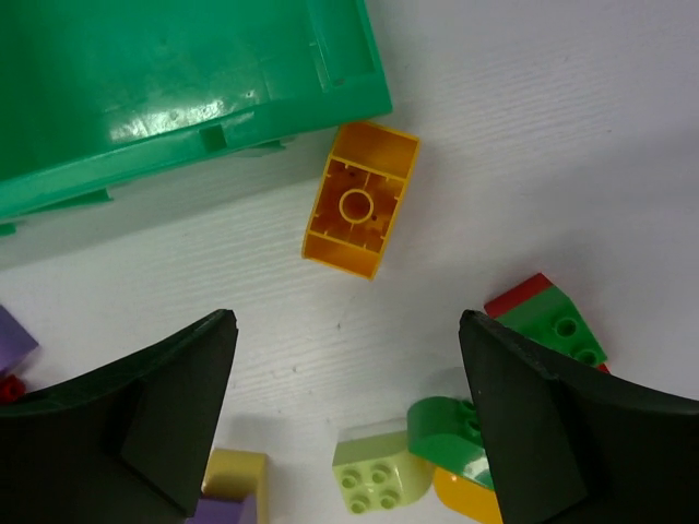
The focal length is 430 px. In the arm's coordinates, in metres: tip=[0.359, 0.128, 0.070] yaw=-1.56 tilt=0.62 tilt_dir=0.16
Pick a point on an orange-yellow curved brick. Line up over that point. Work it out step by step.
Orange-yellow curved brick: pixel (462, 496)
Going straight down, the gripper lands at: (362, 270)
Error right in the image ≈ 0.050 m
Error up in the image ≈ -0.102 m
Image right, in the arm's axes = (cos(yaw), sin(yaw)) = (cos(-1.56), sin(-1.56)) = (0.011, -1.000)
Image up, in the arm's axes = (-sin(yaw), cos(yaw)) = (1.000, 0.011)
Move = error right × image right + error up × image up = 0.050 × (0.011, -1.000) + (-0.102) × (1.000, 0.011) = (-0.101, -0.051) m
Target = tip + move = (0.359, 0.128) + (-0.101, -0.051) = (0.258, 0.077) m
Length of the move = √((-0.101)² + (-0.051)²) = 0.113 m
Lined up already (within 0.02 m)? 0.113 ≥ 0.02, so no
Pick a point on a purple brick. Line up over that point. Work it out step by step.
Purple brick: pixel (18, 343)
Going straight down, the gripper lands at: (362, 270)
Error right in the image ≈ -0.194 m
Error up in the image ≈ -0.045 m
Image right, in the arm's axes = (cos(yaw), sin(yaw)) = (cos(-1.56), sin(-1.56)) = (0.011, -1.000)
Image up, in the arm's axes = (-sin(yaw), cos(yaw)) = (1.000, 0.011)
Move = error right × image right + error up × image up = -0.194 × (0.011, -1.000) + (-0.045) × (1.000, 0.011) = (-0.047, 0.194) m
Target = tip + move = (0.359, 0.128) + (-0.047, 0.194) = (0.312, 0.322) m
Length of the move = √((-0.047)² + 0.194²) = 0.200 m
Lined up already (within 0.02 m)? 0.200 ≥ 0.02, so no
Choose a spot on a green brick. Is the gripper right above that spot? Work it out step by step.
Green brick: pixel (547, 319)
Going straight down, the gripper lands at: (362, 270)
Error right in the image ≈ 0.077 m
Error up in the image ≈ -0.009 m
Image right, in the arm's axes = (cos(yaw), sin(yaw)) = (cos(-1.56), sin(-1.56)) = (0.011, -1.000)
Image up, in the arm's axes = (-sin(yaw), cos(yaw)) = (1.000, 0.011)
Move = error right × image right + error up × image up = 0.077 × (0.011, -1.000) + (-0.009) × (1.000, 0.011) = (-0.008, -0.077) m
Target = tip + move = (0.359, 0.128) + (-0.008, -0.077) = (0.351, 0.051) m
Length of the move = √((-0.008)² + (-0.077)²) = 0.077 m
Lined up (within 0.02 m)? 0.077 ≥ 0.02, so no
